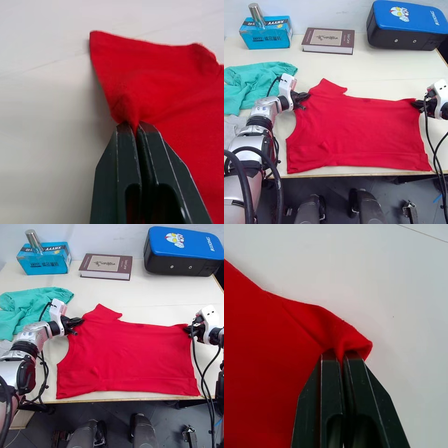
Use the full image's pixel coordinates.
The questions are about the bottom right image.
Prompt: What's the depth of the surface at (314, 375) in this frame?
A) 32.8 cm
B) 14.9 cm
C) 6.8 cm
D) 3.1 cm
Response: C) 6.8 cm

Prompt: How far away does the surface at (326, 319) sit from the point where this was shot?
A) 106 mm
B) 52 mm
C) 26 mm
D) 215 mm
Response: A) 106 mm

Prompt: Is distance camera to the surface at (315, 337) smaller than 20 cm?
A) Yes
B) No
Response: A) Yes

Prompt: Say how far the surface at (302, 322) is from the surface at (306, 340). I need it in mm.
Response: 12 mm

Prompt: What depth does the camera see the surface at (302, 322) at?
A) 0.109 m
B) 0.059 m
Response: A) 0.109 m

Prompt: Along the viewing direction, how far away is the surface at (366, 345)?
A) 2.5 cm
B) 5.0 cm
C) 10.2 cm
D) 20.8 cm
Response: C) 10.2 cm

